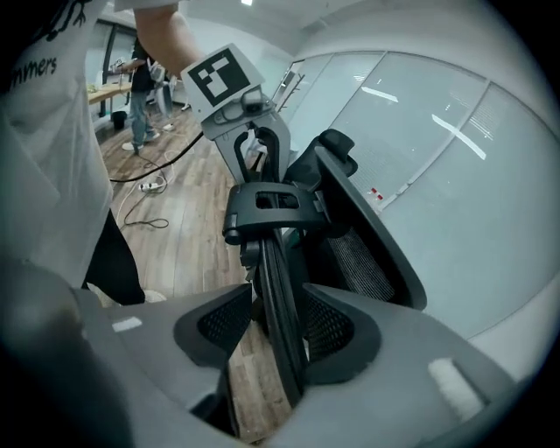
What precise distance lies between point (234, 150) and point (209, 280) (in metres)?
1.038

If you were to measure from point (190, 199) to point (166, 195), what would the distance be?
25.3 cm

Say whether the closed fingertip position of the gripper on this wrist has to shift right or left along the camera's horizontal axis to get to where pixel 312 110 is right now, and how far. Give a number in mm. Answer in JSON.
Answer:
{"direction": "right", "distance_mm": 512}

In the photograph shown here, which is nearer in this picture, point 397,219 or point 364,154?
point 397,219

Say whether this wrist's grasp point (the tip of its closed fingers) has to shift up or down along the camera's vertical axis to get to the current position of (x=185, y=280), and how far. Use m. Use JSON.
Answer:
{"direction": "down", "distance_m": 0.377}

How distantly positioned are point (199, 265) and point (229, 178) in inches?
48.27

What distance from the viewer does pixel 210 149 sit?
74.67 inches

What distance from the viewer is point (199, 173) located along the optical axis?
147.4cm

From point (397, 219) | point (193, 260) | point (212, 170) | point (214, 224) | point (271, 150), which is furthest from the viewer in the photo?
point (212, 170)

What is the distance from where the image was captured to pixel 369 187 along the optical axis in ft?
3.066

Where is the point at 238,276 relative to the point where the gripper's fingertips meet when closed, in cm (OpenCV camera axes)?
(-34.0, 39.6, 93.4)

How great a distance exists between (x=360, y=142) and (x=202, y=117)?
53.85 inches

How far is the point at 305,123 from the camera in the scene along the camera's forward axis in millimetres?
1752

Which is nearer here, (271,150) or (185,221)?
(271,150)

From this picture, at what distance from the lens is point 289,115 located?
219.4 cm

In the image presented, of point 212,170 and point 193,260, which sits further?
point 212,170

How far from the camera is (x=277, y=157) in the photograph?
18.7cm

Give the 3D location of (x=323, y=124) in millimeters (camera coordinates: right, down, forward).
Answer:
(565, -1275, 1442)

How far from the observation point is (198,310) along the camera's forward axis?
51mm

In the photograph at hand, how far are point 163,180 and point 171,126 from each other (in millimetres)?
1665

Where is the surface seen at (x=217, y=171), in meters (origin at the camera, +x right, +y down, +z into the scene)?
(-0.864, -0.717, 1.667)

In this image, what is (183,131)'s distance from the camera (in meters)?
1.870

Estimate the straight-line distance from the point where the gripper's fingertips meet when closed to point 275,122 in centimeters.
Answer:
20.3

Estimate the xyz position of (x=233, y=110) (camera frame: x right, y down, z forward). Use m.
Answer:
(-0.061, -0.147, 0.137)

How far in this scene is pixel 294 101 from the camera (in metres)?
2.050

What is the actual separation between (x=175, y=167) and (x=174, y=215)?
2.505 ft

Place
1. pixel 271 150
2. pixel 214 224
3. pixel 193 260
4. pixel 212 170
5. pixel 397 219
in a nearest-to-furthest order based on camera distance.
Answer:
pixel 271 150, pixel 397 219, pixel 193 260, pixel 214 224, pixel 212 170
